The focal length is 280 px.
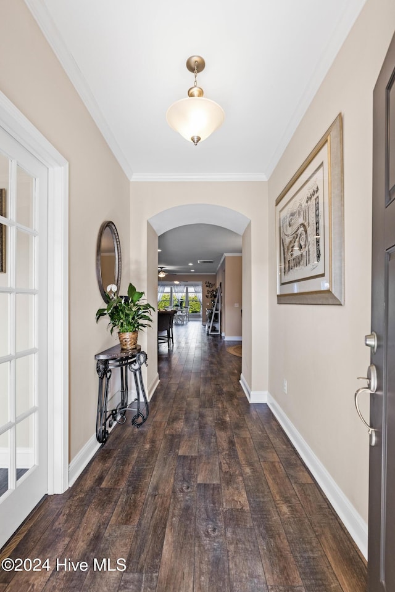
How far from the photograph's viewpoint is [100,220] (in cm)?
238

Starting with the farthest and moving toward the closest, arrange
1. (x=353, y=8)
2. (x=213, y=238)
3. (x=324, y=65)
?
1. (x=213, y=238)
2. (x=324, y=65)
3. (x=353, y=8)

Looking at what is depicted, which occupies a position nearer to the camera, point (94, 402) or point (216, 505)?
point (216, 505)

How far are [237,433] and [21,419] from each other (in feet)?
5.73

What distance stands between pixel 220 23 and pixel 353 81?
0.77 meters

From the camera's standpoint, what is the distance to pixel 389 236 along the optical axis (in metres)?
0.85

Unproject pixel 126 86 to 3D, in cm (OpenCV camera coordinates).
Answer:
(-50, -147, 196)

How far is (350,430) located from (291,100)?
7.44ft

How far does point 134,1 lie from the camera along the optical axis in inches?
54.8

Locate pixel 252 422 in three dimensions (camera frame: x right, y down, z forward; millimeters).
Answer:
(543, 1241, 2746)

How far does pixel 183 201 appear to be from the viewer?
330 cm

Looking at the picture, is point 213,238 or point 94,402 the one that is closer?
point 94,402

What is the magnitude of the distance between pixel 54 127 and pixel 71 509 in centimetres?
221

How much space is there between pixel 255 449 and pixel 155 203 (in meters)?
2.75

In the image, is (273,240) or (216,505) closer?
(216,505)

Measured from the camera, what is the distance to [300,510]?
1580mm

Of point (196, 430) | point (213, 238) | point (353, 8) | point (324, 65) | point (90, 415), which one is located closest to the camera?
point (353, 8)

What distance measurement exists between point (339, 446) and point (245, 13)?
7.79 ft

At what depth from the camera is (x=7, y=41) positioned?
123 centimetres

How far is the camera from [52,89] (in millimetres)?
1602

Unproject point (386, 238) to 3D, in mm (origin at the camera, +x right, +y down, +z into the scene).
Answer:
(587, -179, 866)

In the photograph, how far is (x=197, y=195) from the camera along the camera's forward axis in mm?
3312

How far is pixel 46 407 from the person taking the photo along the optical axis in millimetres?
1693
